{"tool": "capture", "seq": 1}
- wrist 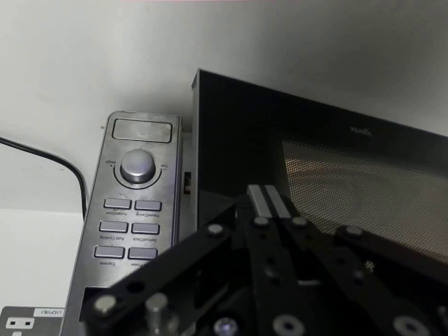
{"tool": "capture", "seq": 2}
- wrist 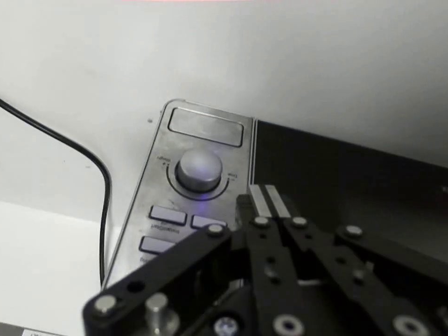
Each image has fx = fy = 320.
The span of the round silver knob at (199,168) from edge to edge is 0.032 m.
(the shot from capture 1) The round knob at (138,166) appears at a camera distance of 0.295 m.
